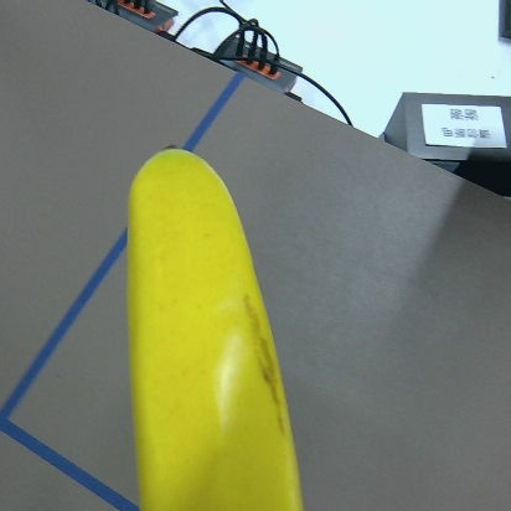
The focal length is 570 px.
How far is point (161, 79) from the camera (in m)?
0.62
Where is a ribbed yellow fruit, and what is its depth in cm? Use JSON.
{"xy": [197, 470], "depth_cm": 12.7}
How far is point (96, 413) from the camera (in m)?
0.50
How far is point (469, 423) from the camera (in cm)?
46.4
